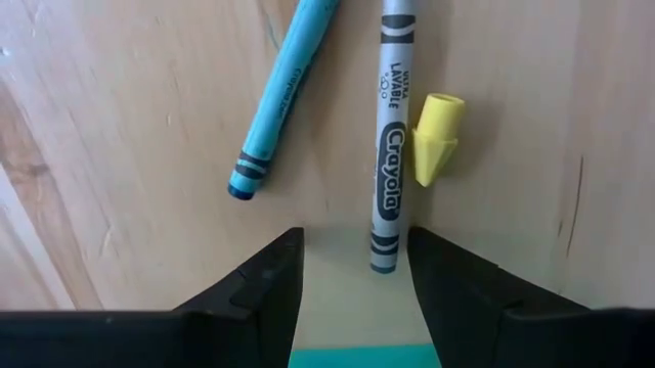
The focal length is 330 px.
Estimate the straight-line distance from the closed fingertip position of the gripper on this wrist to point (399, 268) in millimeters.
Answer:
16

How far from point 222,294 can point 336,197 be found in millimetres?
50

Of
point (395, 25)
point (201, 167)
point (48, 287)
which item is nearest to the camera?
point (395, 25)

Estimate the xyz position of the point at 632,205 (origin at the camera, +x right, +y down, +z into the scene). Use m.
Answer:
(0.093, 0.006, 0.100)

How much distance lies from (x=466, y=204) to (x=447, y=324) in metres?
0.04

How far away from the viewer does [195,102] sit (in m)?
0.10

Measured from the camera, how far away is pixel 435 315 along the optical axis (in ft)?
0.28

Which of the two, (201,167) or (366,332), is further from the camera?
(366,332)

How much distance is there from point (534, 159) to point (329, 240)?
0.07m

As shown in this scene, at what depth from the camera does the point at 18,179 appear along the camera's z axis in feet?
0.35

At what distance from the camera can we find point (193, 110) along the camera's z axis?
0.317ft

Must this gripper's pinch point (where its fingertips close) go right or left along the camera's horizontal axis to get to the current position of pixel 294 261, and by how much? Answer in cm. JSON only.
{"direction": "left", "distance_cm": 1.9}

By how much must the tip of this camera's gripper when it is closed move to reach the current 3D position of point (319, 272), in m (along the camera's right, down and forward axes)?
(-0.014, 0.011, 0.006)

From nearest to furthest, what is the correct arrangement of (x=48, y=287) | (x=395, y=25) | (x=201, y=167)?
(x=395, y=25)
(x=201, y=167)
(x=48, y=287)

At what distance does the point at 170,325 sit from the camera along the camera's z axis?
0.03 metres

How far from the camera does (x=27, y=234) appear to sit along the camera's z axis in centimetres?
11.6

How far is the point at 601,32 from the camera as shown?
8.4 centimetres

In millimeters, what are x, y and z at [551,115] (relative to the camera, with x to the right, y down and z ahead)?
(62, -20, 92)

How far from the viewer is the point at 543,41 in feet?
0.28

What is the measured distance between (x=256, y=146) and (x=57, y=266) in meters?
0.09

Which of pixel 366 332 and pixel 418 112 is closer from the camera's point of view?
pixel 418 112

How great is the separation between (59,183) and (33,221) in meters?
0.02

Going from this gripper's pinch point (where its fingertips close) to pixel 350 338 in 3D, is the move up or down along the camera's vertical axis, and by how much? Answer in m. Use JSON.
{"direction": "down", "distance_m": 0.039}

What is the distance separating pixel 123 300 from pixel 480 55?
146 mm

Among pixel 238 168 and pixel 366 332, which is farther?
pixel 366 332

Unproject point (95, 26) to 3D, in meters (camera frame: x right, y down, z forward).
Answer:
(-0.064, -0.044, 0.090)

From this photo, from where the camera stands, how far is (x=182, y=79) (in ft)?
0.31
